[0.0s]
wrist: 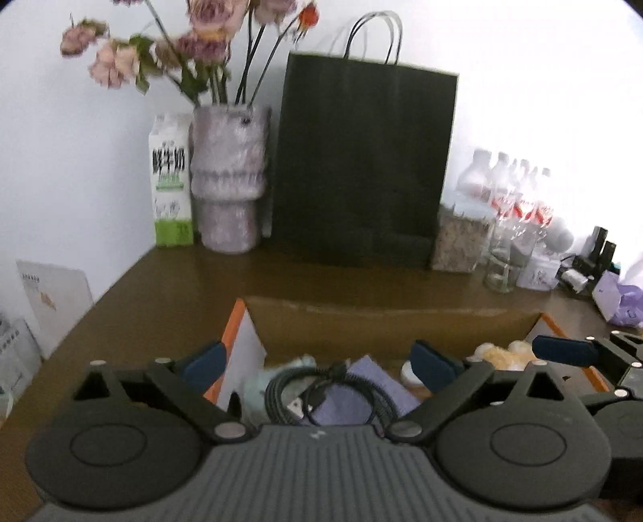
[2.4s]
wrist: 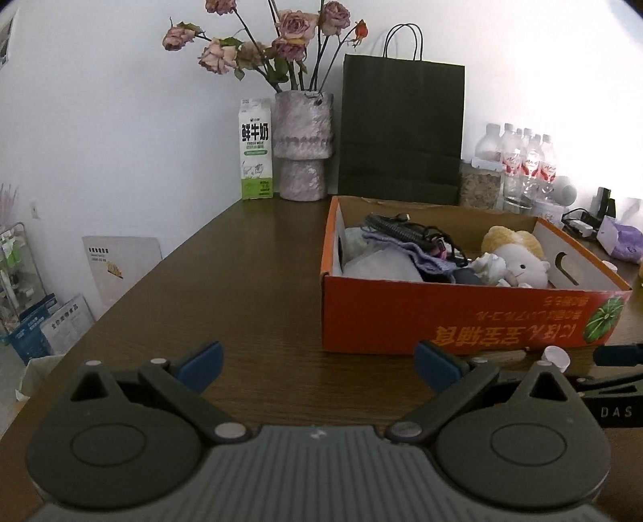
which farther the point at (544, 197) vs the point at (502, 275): the point at (544, 197)
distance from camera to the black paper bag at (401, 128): 548 millimeters
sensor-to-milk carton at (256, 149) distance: 622 millimeters
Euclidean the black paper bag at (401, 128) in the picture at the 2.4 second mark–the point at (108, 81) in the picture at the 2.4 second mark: 910 millimeters
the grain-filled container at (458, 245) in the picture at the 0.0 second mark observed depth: 473 millimeters
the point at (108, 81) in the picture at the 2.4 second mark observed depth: 644 millimeters
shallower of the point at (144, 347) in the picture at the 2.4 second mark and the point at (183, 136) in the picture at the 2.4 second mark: the point at (144, 347) in the picture at the 2.4 second mark
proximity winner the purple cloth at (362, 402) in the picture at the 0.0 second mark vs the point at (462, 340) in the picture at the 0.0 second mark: the purple cloth at (362, 402) in the picture at the 0.0 second mark
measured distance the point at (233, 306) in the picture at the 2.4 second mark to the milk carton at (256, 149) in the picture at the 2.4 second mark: 446 millimeters
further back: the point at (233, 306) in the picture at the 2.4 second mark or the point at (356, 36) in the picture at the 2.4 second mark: the point at (356, 36) in the picture at the 2.4 second mark
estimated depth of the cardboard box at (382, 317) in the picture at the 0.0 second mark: 269 millimeters
